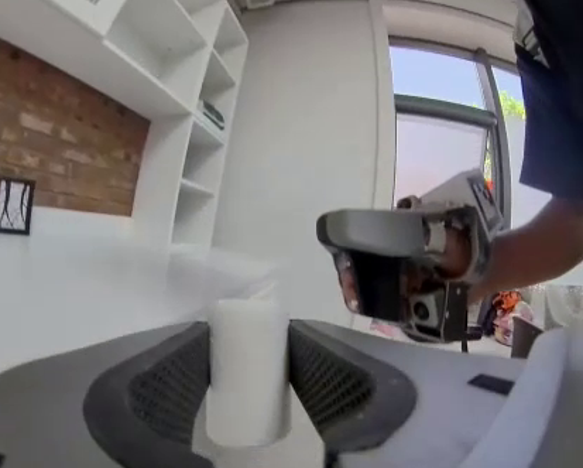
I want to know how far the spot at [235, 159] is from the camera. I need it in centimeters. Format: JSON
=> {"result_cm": 125.0}
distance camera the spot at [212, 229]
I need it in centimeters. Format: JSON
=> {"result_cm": 99.9}
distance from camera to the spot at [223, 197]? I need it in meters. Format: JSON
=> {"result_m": 1.249}
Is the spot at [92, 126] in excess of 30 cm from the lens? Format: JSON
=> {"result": true}
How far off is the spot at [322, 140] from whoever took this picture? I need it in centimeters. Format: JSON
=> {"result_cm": 119.2}
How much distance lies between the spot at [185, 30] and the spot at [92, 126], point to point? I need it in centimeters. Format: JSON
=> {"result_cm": 54.1}
